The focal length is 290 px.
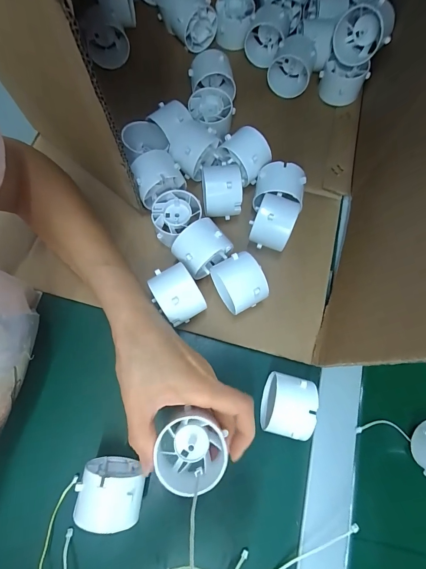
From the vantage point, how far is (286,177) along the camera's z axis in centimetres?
27.9

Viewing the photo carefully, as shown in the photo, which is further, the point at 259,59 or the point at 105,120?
the point at 259,59

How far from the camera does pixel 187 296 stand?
24.4cm

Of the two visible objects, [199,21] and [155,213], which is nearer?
[155,213]

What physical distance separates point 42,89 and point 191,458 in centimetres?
31.3

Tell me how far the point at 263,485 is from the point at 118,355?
0.189 meters

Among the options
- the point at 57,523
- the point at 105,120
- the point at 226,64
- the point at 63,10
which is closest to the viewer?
the point at 63,10

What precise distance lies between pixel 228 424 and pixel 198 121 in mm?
292

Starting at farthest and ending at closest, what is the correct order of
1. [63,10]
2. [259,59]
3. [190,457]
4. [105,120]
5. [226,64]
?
[259,59], [226,64], [190,457], [105,120], [63,10]

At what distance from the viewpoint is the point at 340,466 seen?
10.58 inches

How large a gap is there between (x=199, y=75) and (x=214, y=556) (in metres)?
0.463

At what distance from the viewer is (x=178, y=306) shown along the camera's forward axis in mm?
243

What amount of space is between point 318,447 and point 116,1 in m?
0.600

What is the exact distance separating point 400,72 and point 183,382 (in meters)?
0.397

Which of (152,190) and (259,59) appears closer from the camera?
(152,190)

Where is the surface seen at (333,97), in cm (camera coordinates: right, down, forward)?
(14.2, -22.0, 34.4)

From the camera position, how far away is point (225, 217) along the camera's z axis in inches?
12.00

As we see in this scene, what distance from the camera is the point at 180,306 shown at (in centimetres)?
24.3

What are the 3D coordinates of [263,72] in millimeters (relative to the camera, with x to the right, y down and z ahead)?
(61, -256, 353)

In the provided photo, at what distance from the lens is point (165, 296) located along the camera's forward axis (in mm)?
244

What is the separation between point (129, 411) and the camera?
0.667 feet

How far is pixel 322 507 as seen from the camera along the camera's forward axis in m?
0.260

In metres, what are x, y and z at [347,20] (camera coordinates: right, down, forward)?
(0.141, -0.277, 0.307)
